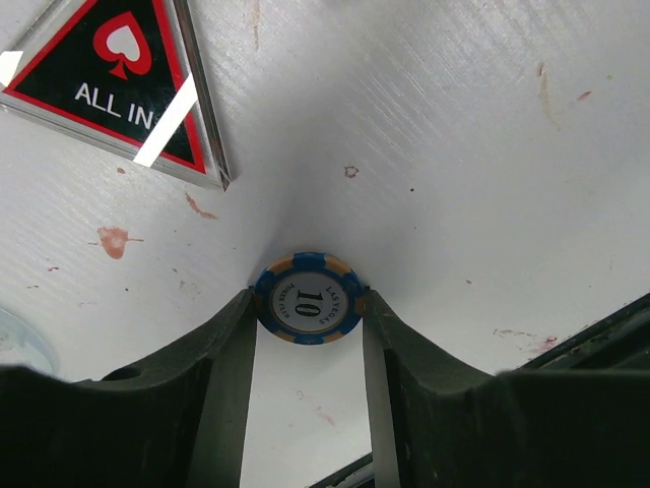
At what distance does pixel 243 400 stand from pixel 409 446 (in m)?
0.06

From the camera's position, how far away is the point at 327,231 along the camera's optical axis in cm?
13.6

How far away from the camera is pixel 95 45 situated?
0.330ft

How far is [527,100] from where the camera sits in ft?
0.37

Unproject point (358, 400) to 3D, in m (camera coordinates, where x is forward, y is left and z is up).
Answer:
(0.182, -0.014, -0.069)

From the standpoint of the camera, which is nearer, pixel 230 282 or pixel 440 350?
pixel 440 350

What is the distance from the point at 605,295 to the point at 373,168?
10.5cm

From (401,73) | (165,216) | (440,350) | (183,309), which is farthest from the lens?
(183,309)

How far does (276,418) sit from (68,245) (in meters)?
0.12

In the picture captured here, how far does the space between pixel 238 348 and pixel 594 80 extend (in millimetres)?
122

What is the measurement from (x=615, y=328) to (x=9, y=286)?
24.0cm

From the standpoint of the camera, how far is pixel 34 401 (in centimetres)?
3.6

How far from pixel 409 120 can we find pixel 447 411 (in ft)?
0.30

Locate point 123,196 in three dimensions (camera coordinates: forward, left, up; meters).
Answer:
(0.129, 0.067, 0.017)

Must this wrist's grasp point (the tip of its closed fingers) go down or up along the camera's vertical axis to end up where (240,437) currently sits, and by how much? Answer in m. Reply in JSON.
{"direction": "down", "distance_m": 0.030}

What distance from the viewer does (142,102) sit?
0.353 ft

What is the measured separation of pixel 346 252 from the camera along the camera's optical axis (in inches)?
5.53

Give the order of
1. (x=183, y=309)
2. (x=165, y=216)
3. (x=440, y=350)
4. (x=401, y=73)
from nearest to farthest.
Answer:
(x=440, y=350)
(x=401, y=73)
(x=165, y=216)
(x=183, y=309)

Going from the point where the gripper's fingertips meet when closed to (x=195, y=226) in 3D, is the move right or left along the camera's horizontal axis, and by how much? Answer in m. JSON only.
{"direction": "left", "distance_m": 0.038}

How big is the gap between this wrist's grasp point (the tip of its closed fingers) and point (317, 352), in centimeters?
2.9

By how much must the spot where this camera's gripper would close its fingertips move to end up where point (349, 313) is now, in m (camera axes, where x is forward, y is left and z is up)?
(-0.004, -0.014, -0.005)

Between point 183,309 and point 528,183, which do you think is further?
point 183,309

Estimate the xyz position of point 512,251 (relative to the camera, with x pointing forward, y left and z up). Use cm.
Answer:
(14.0, -6.6, -0.1)

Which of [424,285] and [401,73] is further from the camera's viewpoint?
[424,285]

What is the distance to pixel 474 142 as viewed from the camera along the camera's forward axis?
0.393 ft

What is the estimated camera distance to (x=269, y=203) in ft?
0.43

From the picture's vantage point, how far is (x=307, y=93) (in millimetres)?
112
